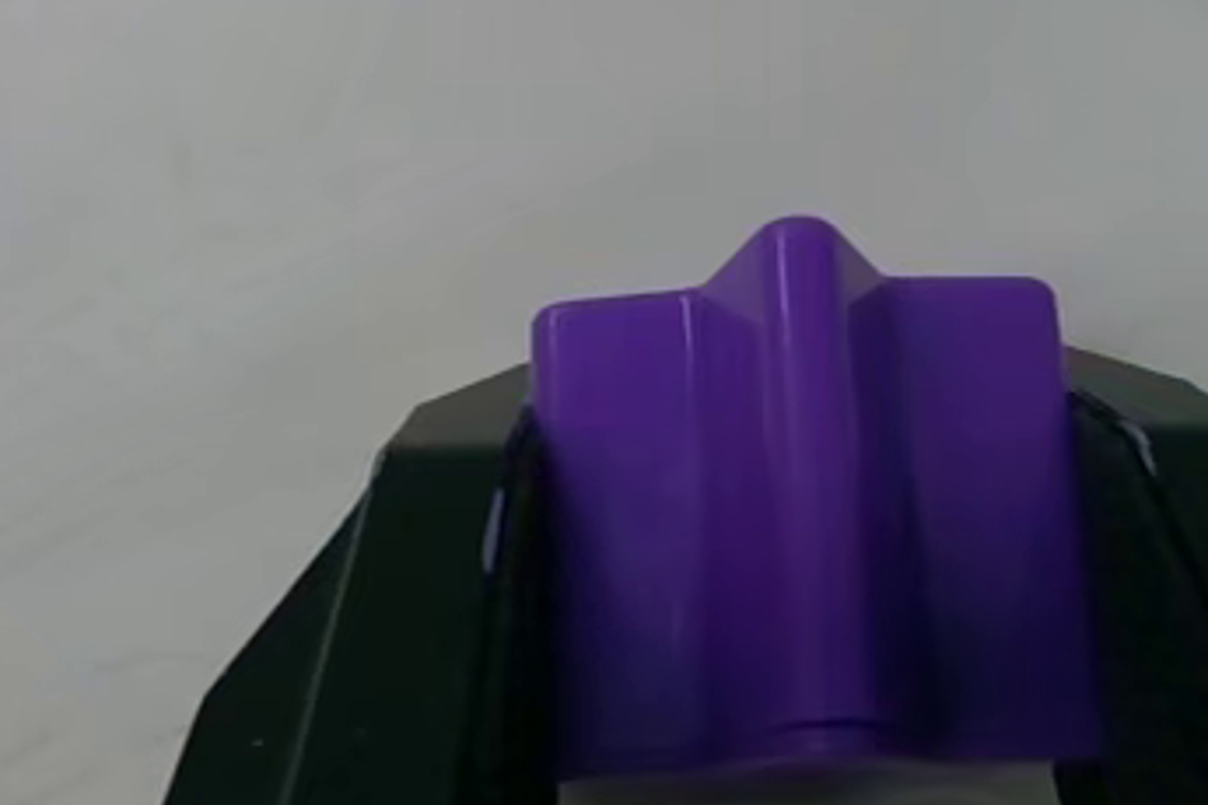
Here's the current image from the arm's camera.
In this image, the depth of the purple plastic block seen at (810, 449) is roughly 0.075 m.
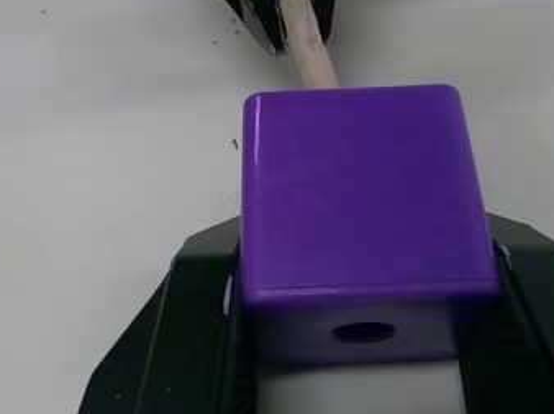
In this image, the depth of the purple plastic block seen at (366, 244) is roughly 0.071 m.
